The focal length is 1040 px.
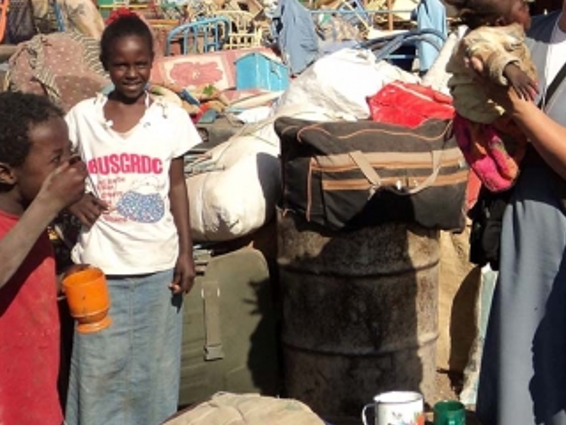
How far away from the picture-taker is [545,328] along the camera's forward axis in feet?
9.32

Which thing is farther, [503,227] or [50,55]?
[50,55]

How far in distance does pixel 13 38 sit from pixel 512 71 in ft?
39.7

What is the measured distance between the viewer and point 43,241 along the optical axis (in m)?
2.86

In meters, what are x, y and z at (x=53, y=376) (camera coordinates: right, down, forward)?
(-0.59, 0.42, 2.80)

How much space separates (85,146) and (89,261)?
15.5 inches

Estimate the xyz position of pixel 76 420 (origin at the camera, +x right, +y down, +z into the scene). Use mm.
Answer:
(-717, 727, 3813)

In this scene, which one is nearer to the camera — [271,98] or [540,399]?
[540,399]

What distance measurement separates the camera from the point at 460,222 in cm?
427

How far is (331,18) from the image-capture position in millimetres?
17383

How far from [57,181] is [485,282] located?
8.95 ft

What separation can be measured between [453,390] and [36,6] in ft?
36.4

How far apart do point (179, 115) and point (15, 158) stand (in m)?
1.17

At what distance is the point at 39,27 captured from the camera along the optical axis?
14000 mm

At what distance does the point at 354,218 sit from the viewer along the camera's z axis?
13.7ft

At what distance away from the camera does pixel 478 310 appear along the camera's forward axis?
4.93 metres

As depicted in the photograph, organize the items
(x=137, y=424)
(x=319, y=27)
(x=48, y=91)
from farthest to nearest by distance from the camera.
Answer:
(x=319, y=27)
(x=48, y=91)
(x=137, y=424)

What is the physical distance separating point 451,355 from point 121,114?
87.1 inches

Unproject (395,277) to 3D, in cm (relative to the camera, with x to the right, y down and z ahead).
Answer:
(46, 27, 428)

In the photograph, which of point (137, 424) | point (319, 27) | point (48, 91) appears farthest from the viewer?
point (319, 27)

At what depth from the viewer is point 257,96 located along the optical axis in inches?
310

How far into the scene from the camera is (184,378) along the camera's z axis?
4537mm

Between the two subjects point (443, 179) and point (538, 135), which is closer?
point (538, 135)
